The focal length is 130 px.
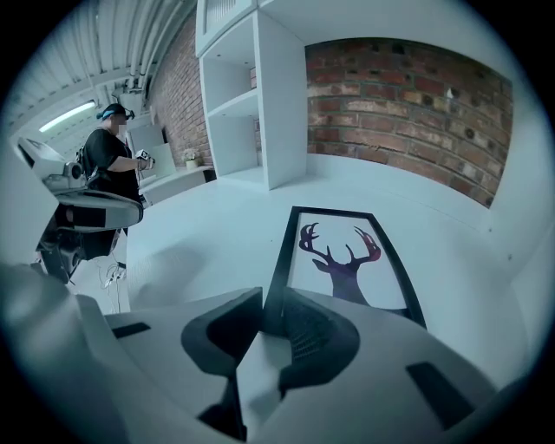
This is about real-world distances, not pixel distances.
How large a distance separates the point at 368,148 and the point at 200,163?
4.381 ft

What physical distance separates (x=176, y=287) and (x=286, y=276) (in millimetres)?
138

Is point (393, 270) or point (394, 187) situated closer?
point (393, 270)

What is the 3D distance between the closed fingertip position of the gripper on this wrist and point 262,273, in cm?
4.3

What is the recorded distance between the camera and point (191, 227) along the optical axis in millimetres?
236

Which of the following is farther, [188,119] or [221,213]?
[188,119]

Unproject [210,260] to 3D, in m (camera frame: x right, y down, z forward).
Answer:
(-0.089, 0.050, 0.168)

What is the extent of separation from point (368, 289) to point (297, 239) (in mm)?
105

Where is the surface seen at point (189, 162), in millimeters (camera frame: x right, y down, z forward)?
(-783, -574, 1018)

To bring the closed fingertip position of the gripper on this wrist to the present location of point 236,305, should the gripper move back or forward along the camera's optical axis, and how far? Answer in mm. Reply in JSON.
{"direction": "back", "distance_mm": 31}

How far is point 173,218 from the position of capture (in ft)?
0.891

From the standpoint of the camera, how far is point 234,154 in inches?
19.84

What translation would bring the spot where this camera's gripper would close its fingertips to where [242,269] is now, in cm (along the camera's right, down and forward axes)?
(-3.3, 0.2, 4.8)

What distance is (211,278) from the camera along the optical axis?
14.4cm

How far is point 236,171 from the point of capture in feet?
1.774

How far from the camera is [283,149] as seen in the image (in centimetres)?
33.7

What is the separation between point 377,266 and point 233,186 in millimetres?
424

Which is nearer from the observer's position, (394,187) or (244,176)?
(394,187)

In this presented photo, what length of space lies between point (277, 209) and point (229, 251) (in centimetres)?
13.1

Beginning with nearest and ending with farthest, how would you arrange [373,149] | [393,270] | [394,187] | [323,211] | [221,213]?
[393,270] < [323,211] < [221,213] < [394,187] < [373,149]

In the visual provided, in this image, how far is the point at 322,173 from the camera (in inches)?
17.73

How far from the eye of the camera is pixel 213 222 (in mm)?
245

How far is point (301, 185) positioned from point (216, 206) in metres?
0.246

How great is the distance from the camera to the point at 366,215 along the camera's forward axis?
0.217 m

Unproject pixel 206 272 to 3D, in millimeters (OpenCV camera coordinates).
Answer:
(-87, 62, 152)

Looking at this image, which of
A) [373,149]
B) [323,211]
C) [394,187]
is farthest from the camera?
[373,149]

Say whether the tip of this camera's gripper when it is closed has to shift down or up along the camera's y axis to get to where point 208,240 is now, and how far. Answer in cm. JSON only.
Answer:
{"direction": "up", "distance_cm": 2.7}
